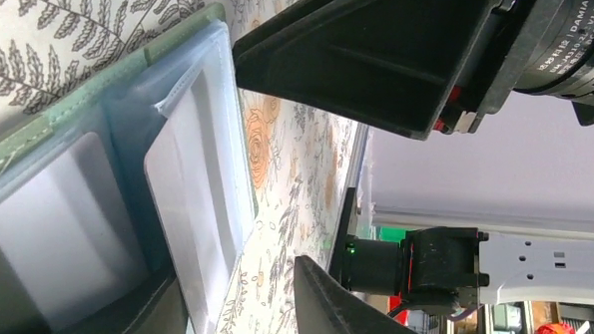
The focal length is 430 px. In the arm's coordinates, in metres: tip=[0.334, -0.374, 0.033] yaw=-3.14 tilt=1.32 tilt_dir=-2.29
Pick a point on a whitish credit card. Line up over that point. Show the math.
Whitish credit card: at (188, 190)
Spot straight below the gripper: (215, 256)
Offset right in the picture ≈ -0.027 m
Offset up in the picture ≈ 0.024 m
Picture right, in the arm's axes = (cos(yaw), sin(yaw)) = (cos(-3.14), sin(-3.14)) = (-1.000, -0.002)
Picture up, in the arm's axes = (-sin(yaw), cos(yaw)) = (0.002, -1.000)
Move = offset right × picture right + offset up × picture up = -0.027 × (-1.000, -0.002) + 0.024 × (0.002, -1.000) = (0.027, -0.024) m
Target = tip + move = (0.334, -0.374) + (0.027, -0.024) = (0.361, -0.398) m
Distance to move = √(0.027² + (-0.024)²) = 0.036 m
Lined up before moving (within 0.02 m)? 0.036 ≥ 0.02, so no
